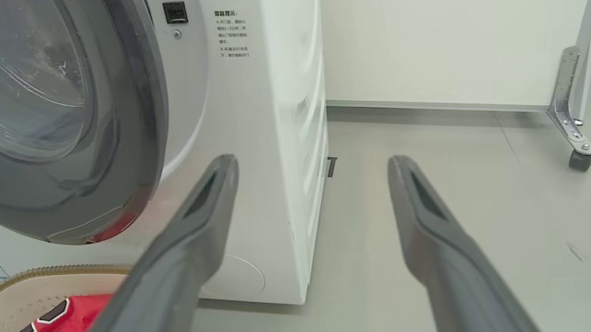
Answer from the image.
<question>Between the caster at (578, 151) and the spot at pixel (210, 310), how far is it, in cm? Tell me briefly.</question>
<answer>Best guess: 78.6 cm.</answer>
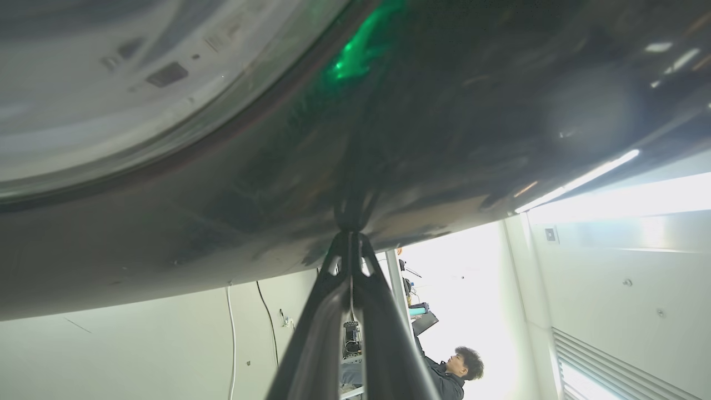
<question>Between the spot at pixel (91, 371) and the spot at pixel (86, 362), how far is it, in cm? Tell me briefly.</question>
<answer>Best guess: 2.0 cm.</answer>
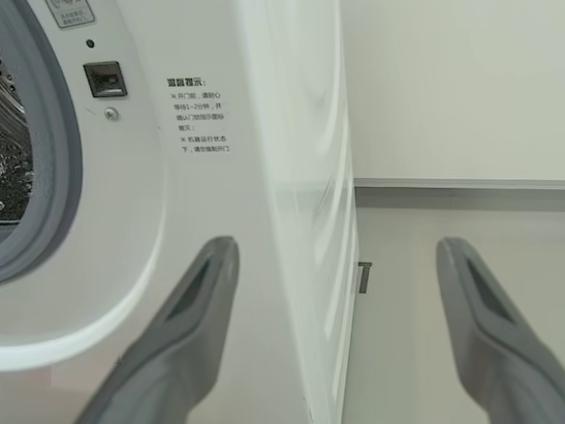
<question>Between the spot at pixel (476, 353) and the spot at pixel (363, 39), how far is it, in cm? Tell me briefly.</question>
<answer>Best guess: 77.8 cm.</answer>
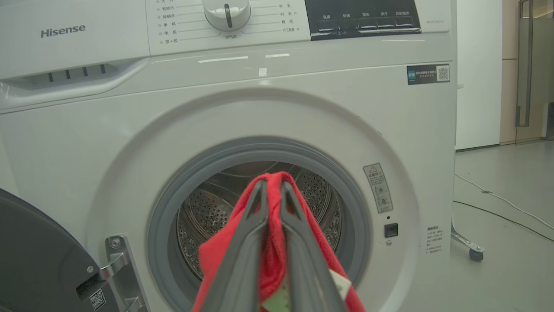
<question>Between the spot at pixel (400, 107) and the spot at pixel (99, 14), how far is it, in cm? Tell me briefly.</question>
<answer>Best guess: 38.2 cm.</answer>
